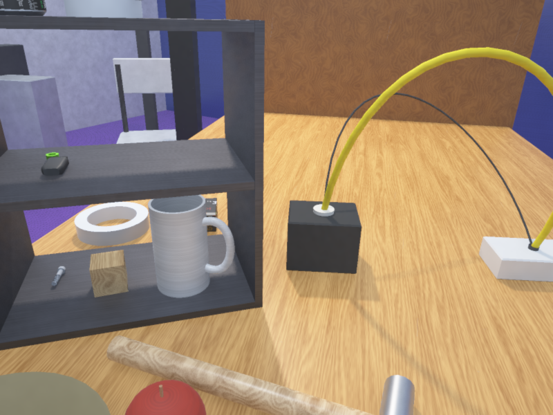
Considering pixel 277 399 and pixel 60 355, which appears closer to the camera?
pixel 277 399

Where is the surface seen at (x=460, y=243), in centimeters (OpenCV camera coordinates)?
(29.0, 5.7, 65.8)

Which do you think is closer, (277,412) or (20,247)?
(277,412)

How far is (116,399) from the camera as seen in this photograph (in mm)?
378

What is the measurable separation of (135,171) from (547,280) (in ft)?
1.799

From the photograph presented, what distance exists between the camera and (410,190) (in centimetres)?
86.3

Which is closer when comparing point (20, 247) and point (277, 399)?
point (277, 399)

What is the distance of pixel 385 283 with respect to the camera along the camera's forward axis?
0.555 m

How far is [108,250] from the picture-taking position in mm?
602

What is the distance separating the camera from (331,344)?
1.472 ft

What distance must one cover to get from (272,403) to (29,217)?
245.5 cm

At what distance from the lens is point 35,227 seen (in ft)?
7.418

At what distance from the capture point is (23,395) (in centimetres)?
36.2

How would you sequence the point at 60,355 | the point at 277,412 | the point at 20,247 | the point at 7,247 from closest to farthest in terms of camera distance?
the point at 277,412, the point at 60,355, the point at 7,247, the point at 20,247

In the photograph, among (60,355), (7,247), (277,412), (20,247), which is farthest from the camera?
(20,247)

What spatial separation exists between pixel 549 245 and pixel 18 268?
0.710 m

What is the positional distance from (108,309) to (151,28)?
1.017 ft

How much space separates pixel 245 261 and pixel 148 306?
128 mm

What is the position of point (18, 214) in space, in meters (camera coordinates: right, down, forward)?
(-0.331, 0.008, 0.534)

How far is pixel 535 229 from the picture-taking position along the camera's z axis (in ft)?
2.330

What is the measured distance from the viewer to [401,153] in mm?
1107

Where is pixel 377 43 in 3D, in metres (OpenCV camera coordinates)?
(0.337, -0.546, 1.386)

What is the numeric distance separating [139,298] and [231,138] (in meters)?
0.229
